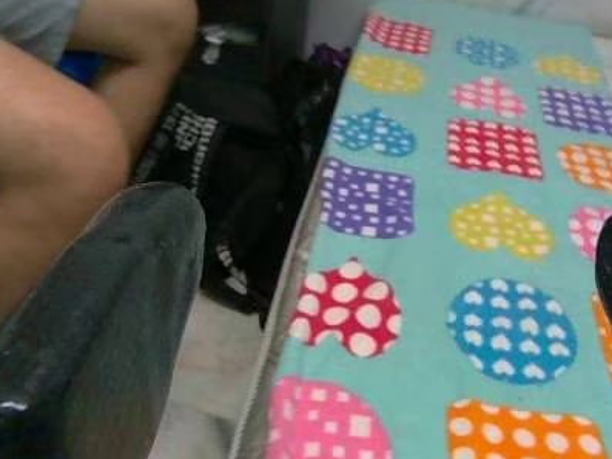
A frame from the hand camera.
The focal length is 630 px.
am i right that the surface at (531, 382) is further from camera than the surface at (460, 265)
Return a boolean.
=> false
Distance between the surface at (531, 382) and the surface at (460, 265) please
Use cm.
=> 16.1
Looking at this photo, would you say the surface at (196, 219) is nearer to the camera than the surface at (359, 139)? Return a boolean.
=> true
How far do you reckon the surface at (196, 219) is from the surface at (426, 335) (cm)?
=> 54.3
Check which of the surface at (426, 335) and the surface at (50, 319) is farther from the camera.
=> surface at (426, 335)
